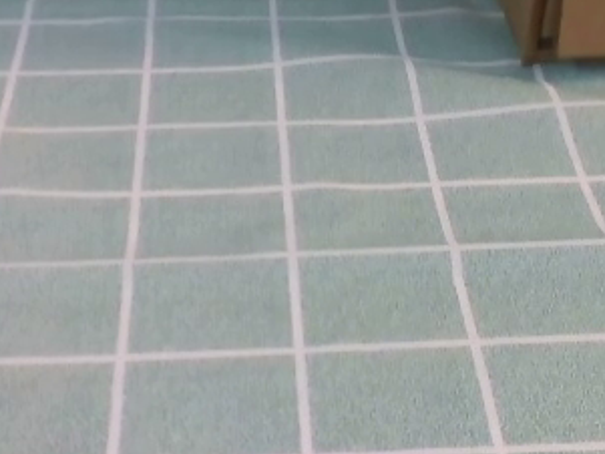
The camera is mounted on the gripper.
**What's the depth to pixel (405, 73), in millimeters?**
About 440 mm.

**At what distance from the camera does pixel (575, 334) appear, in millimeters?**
About 328 mm.

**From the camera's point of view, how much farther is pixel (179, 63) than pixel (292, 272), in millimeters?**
About 98 mm.

